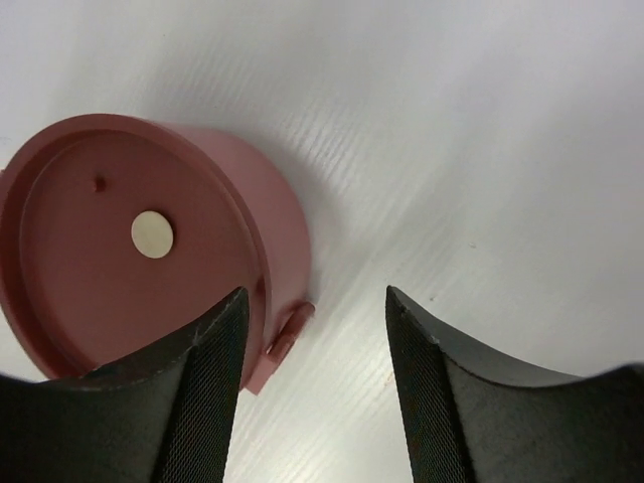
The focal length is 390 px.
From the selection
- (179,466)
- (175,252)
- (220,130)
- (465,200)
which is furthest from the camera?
(220,130)

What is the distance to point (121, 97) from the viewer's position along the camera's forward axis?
0.766 feet

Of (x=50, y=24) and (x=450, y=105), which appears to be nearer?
(x=450, y=105)

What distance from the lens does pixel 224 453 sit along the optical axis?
11.1 centimetres

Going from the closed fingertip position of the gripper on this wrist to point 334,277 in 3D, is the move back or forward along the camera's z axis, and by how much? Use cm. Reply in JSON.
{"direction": "forward", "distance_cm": 7.4}

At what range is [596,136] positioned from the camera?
17.8 cm

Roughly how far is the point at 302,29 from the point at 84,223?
144 mm

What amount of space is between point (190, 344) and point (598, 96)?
19.7 centimetres

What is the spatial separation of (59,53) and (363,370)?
0.265 m

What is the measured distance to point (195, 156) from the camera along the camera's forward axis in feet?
0.512

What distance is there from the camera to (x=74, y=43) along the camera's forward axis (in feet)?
0.768

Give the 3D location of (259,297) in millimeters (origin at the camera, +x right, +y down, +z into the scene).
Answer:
(-26, 23, 166)

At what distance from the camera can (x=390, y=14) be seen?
189 millimetres

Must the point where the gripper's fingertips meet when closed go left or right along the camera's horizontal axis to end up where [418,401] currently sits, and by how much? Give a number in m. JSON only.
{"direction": "right", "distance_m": 0.027}

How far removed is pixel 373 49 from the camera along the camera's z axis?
0.194 m

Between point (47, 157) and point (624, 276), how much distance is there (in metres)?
0.276

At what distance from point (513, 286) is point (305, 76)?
0.152 metres

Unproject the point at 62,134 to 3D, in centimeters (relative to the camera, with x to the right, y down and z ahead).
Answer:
(-11.0, -4.6, 16.7)

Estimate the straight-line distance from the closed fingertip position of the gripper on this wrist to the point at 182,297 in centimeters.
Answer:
6.8

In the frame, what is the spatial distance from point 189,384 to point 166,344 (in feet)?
0.050

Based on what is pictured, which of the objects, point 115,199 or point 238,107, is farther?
point 238,107

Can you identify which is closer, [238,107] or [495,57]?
[495,57]

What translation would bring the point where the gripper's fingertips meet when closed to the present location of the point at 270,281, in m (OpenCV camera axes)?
(-0.019, -0.005, 0.016)

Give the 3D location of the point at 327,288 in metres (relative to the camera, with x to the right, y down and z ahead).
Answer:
(0.004, 0.026, 0.225)

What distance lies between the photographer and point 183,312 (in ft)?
0.592

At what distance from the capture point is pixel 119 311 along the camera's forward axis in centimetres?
19.0

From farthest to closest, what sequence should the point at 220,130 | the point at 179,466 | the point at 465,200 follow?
the point at 220,130 → the point at 465,200 → the point at 179,466
